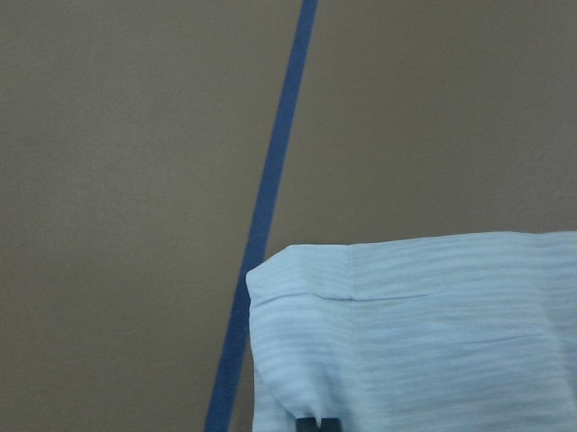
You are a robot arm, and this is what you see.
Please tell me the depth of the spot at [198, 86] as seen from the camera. about 24.9 cm
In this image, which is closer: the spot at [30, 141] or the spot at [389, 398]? the spot at [389, 398]
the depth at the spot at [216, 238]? about 20.5 cm
